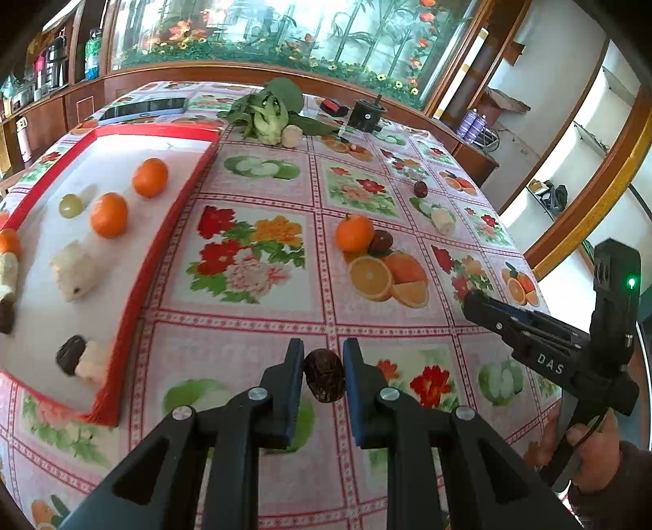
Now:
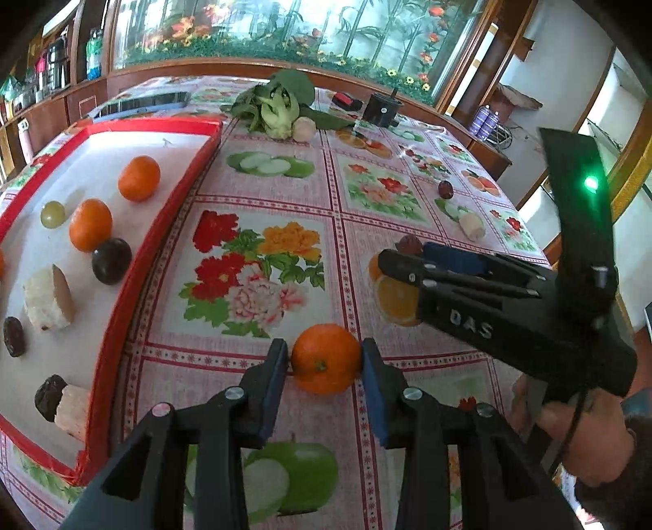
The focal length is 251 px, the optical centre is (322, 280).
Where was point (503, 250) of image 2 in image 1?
[474, 243]
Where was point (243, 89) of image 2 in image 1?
[237, 96]
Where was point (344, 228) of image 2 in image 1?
[323, 221]
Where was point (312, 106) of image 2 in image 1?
[301, 113]
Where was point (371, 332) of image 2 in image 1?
[343, 305]
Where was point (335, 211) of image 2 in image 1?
[316, 207]
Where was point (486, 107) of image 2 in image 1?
[473, 110]
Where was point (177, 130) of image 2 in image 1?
[180, 136]
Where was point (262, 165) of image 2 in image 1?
[255, 168]
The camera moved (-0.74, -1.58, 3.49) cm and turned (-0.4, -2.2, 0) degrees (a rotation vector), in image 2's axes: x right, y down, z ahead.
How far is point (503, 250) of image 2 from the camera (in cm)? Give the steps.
Same point in image 1: (474, 243)
Lens distortion: too large to triangulate
Depth: about 26.8 cm
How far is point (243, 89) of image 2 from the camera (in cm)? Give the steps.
Same point in image 1: (237, 96)
Lens distortion: too large to triangulate
Depth: about 35.8 cm
